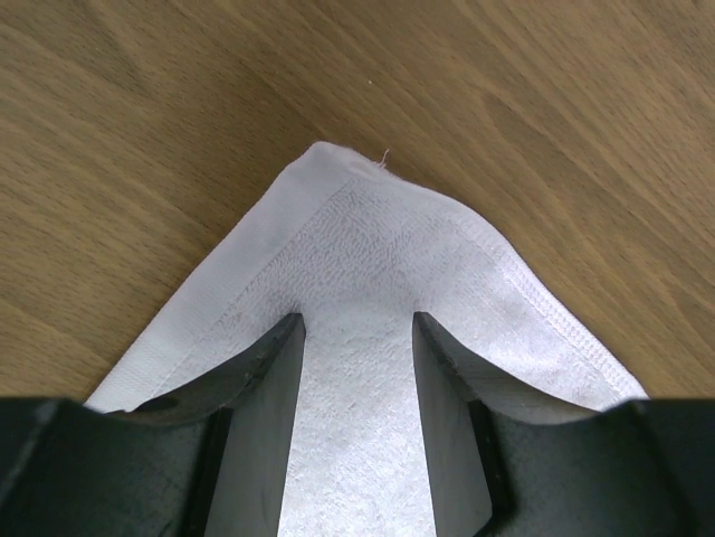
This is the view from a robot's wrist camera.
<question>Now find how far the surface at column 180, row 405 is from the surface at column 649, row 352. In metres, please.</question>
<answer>0.196 m or so.</answer>
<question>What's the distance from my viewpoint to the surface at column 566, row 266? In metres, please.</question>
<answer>The depth is 0.170 m.</answer>
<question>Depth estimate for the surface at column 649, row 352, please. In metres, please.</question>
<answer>I'd say 0.189 m.</answer>
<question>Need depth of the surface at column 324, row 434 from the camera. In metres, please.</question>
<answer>0.171 m from the camera.</answer>
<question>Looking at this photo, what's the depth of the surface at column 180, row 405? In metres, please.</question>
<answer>0.071 m from the camera.</answer>
